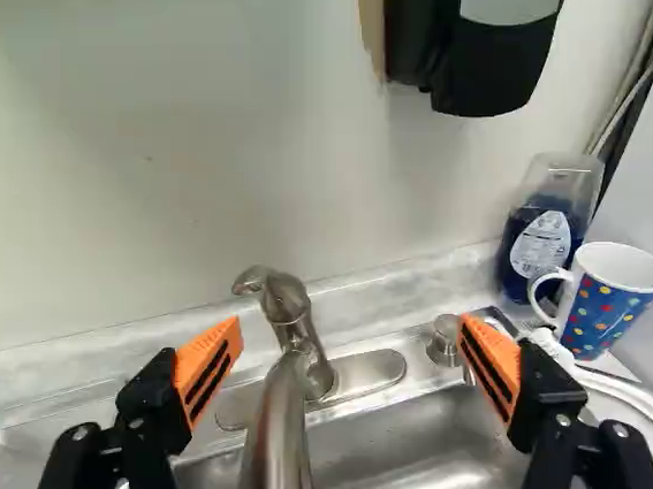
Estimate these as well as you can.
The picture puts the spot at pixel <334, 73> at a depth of 10.5 inches.
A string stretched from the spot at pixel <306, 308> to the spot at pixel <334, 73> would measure 9.0 inches.
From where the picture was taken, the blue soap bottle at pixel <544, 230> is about 12.5 inches away.
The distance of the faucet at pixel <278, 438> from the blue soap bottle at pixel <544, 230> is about 14.3 inches.
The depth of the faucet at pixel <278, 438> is 5.5 inches.
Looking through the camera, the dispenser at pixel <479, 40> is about 7.3 inches away.
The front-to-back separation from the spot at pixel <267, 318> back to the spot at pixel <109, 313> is 4.1 inches.
